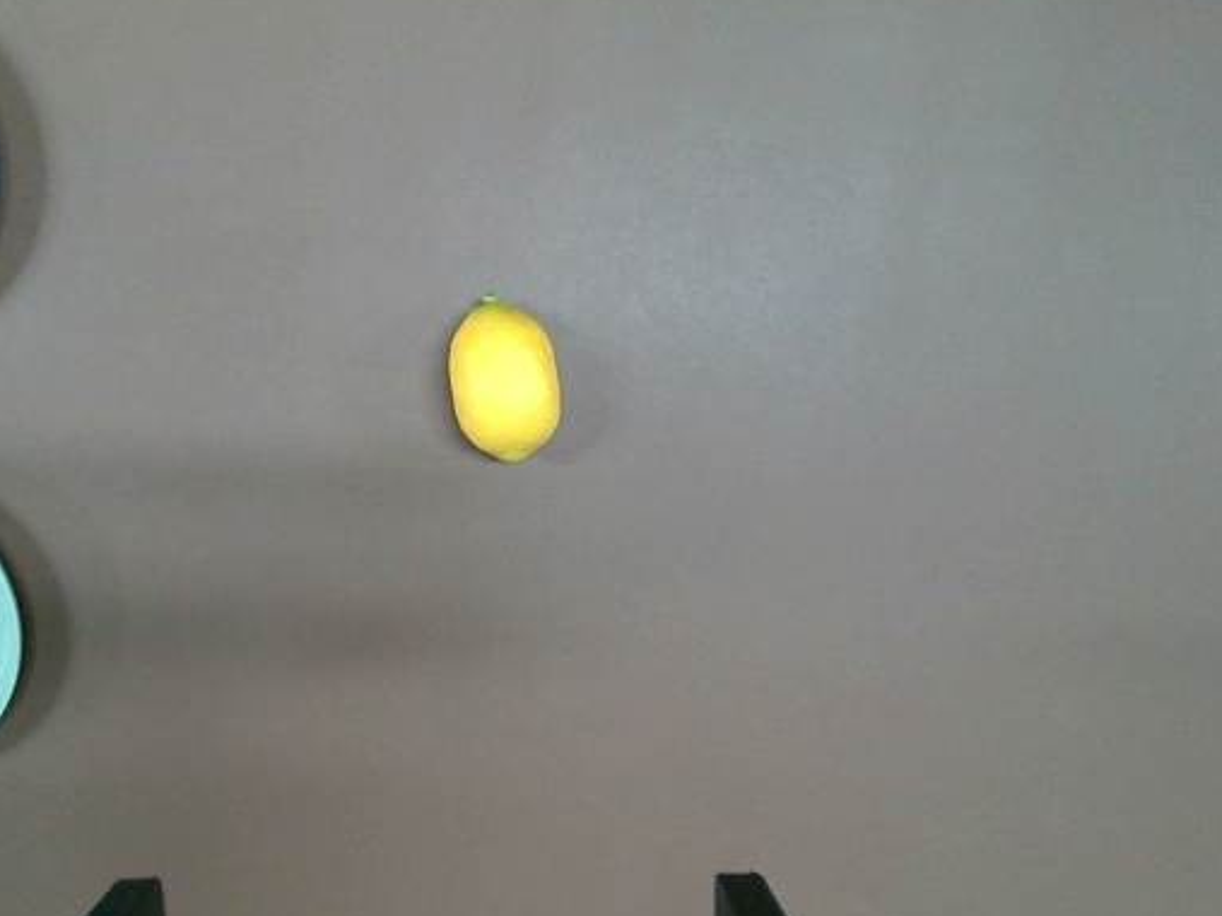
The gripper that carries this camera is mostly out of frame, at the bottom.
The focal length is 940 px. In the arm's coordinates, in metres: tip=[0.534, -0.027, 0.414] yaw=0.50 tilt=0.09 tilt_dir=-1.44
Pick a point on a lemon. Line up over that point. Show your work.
Lemon: pixel (507, 394)
Spot straight below the gripper: (500, 512)
Error right in the image ≈ 0.006 m
Error up in the image ≈ 0.073 m
Image right, in the arm's axes = (cos(yaw), sin(yaw)) = (cos(0.50), sin(0.50)) = (0.878, 0.479)
Image up, in the arm's axes = (-sin(yaw), cos(yaw)) = (-0.479, 0.878)
Move = error right * image right + error up * image up = 0.006 * (0.878, 0.479) + 0.073 * (-0.479, 0.878) = (-0.030, 0.067) m
Target = tip + move = (0.534, -0.027) + (-0.030, 0.067) = (0.504, 0.040) m
Length of the move = sqrt((-0.030)^2 + 0.067^2) = 0.073 m
Lined up already (within 0.02 m)? 0.073 >= 0.02, so no
